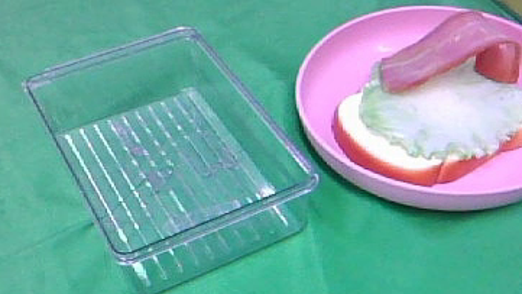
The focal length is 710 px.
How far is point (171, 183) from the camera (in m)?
0.50
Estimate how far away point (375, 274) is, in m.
0.45
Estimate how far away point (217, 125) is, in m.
0.54
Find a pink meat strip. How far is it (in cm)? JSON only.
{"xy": [464, 35], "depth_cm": 50.7}
